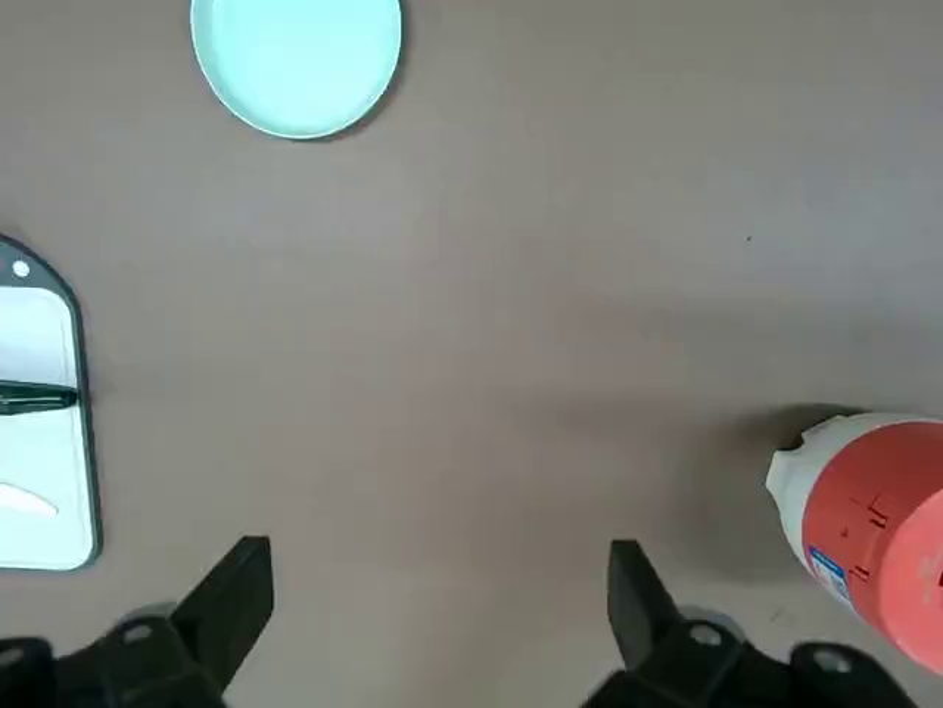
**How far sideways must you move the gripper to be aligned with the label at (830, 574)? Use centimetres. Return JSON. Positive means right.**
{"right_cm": 29.2}

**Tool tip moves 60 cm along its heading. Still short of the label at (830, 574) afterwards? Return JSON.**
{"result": false}

